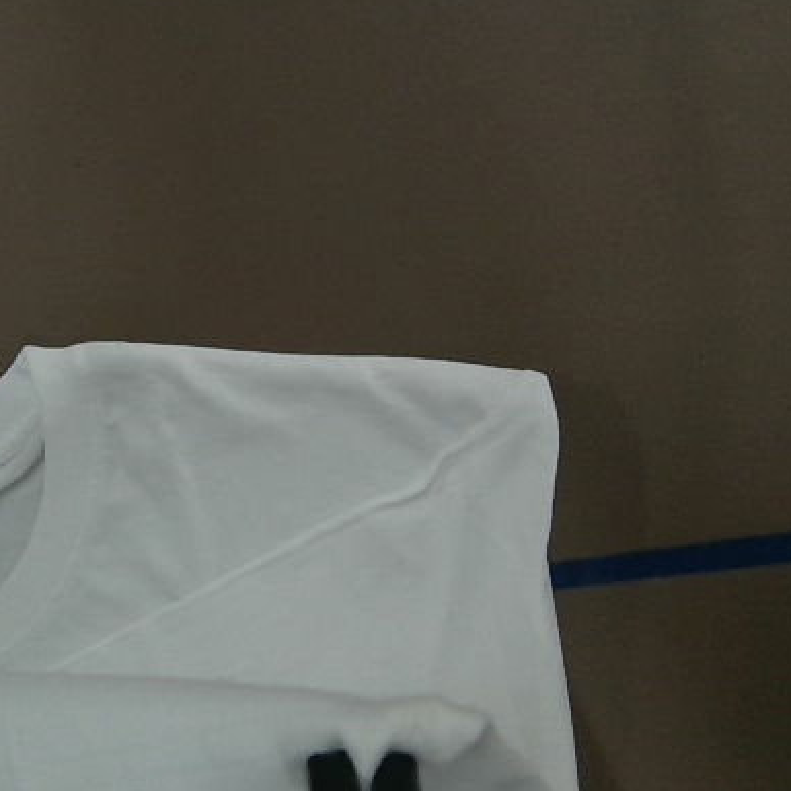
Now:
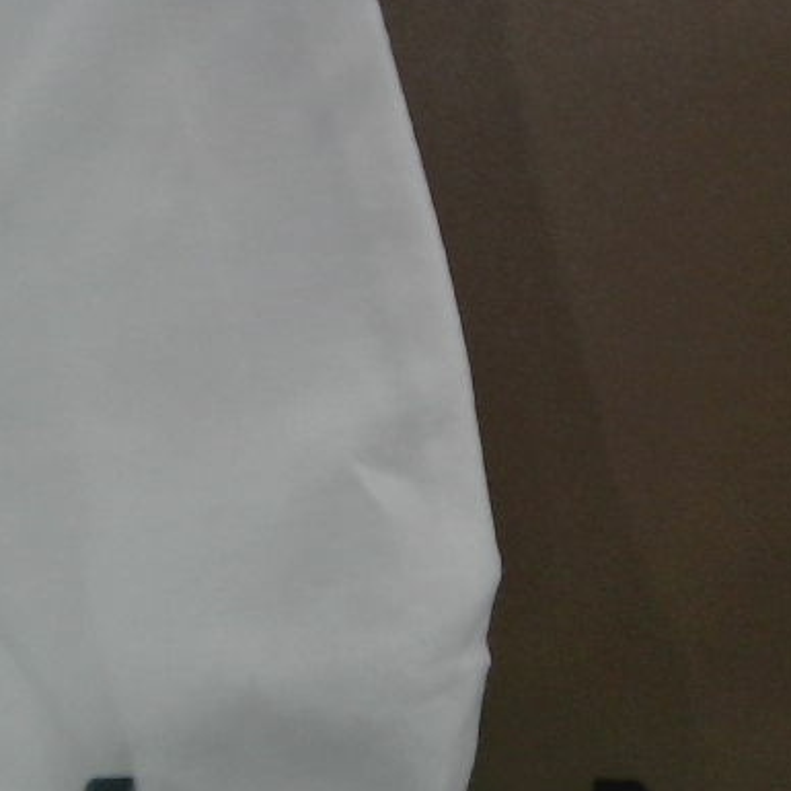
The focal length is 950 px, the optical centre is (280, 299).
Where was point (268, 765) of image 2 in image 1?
out of view
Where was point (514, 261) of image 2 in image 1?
out of view
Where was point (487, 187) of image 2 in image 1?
out of view
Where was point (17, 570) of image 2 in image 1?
out of view
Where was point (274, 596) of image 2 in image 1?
out of view
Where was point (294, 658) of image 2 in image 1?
out of view
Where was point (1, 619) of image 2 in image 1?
out of view
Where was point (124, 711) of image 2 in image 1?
out of view
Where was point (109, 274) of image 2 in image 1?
out of view
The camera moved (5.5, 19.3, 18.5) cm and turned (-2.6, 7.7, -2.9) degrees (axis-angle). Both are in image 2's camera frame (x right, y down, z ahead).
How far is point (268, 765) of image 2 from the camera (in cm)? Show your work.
Match in image 1: out of view, so can't triangulate
Depth by eye ≈ 16.0 cm
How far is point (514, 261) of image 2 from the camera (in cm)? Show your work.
Match in image 1: out of view, so can't triangulate
Depth by eye ≈ 15.9 cm
